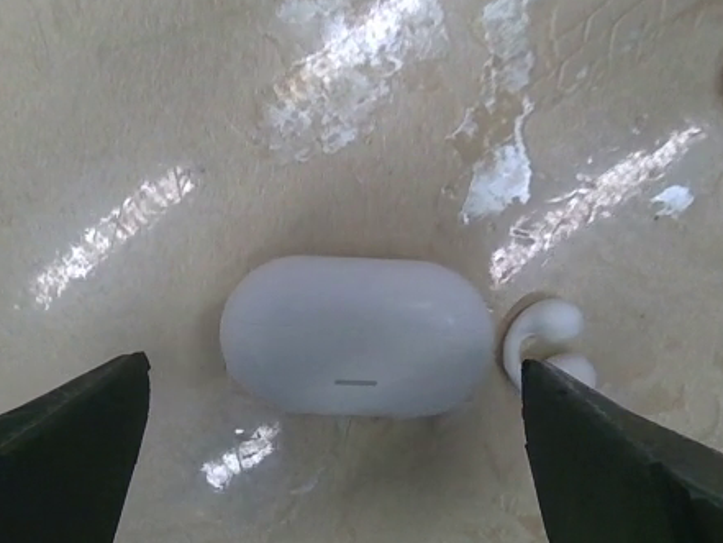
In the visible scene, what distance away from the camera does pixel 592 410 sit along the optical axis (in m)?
0.10

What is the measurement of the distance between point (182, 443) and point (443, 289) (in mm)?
87

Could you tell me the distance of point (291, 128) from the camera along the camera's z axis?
0.17 m

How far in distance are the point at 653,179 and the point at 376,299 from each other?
82mm

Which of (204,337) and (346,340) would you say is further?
(204,337)

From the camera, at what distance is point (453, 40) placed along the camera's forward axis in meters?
0.16

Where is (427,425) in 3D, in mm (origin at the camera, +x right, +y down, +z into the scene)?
(18, 43, 180)

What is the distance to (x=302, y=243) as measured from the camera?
0.17 metres

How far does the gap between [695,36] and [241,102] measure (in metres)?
0.12

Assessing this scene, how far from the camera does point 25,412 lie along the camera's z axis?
0.10 meters

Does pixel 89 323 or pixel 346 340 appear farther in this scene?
pixel 89 323

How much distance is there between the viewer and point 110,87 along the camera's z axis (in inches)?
6.43

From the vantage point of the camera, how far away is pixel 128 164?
16.7 centimetres

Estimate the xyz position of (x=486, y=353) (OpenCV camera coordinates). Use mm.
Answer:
(31, 20, 158)

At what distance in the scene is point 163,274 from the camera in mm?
172

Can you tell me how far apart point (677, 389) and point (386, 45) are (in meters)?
0.12

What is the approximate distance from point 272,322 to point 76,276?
0.198ft

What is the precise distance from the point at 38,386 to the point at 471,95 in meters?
0.14

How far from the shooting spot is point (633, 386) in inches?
7.03

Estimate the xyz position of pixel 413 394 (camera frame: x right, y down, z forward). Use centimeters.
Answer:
(1.3, 3.0, 15.6)
